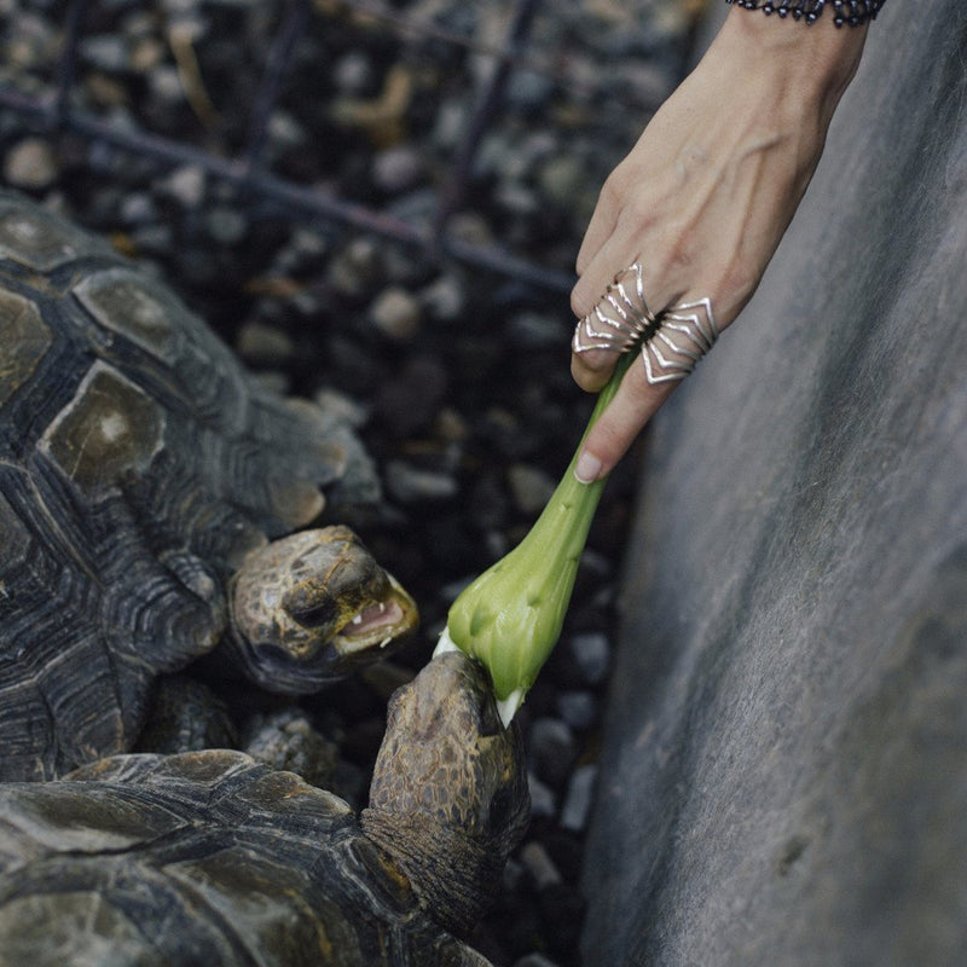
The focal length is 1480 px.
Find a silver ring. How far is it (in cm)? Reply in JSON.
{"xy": [648, 329], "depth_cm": 53.6}
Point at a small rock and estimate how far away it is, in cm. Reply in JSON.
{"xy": [579, 798], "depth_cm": 70.0}
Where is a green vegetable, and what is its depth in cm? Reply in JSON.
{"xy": [528, 585], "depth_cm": 58.8}
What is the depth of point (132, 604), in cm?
61.0
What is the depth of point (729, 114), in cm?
51.3
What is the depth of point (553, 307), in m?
0.94
